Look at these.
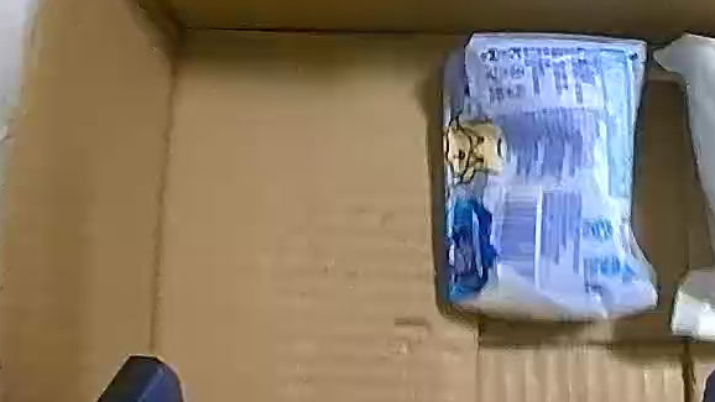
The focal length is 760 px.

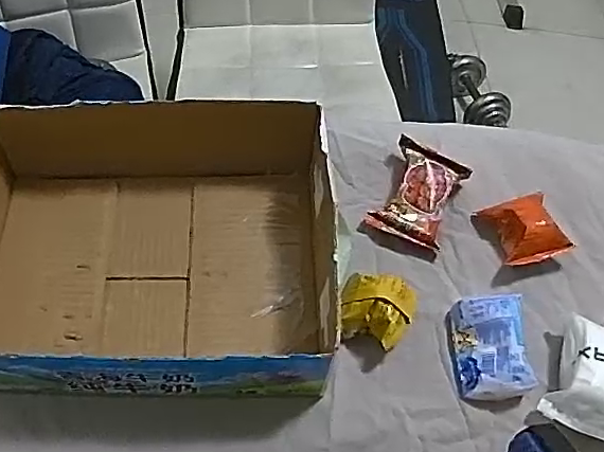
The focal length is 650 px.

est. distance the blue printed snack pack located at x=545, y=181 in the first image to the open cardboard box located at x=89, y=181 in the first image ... 141 millimeters
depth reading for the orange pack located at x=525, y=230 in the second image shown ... 596 millimeters
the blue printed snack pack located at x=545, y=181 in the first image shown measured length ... 95 millimeters
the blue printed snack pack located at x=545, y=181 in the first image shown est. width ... 67 millimeters
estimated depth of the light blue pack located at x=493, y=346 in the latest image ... 545 millimeters
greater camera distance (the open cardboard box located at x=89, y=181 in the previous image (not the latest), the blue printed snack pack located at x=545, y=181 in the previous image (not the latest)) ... The blue printed snack pack
